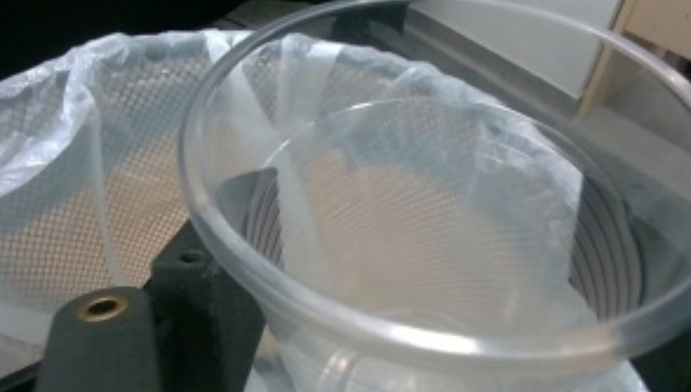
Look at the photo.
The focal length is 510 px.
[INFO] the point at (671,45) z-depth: 126 cm
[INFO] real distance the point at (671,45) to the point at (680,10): 10 cm
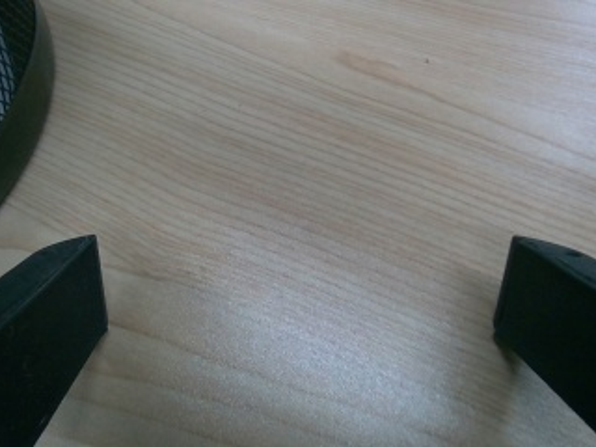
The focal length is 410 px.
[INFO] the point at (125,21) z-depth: 14 cm
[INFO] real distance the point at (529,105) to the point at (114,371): 14 cm
